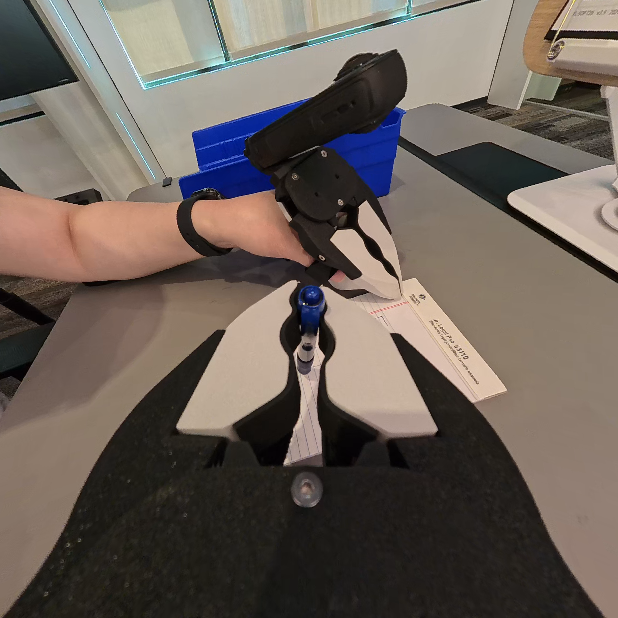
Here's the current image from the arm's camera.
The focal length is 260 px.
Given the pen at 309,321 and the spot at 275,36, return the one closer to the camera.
the pen at 309,321
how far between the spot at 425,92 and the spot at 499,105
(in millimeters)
776 mm
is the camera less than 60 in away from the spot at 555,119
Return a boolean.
false
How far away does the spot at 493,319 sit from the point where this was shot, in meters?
0.222 m
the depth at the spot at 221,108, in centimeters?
226.0 cm
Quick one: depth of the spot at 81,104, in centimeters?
189.5 cm
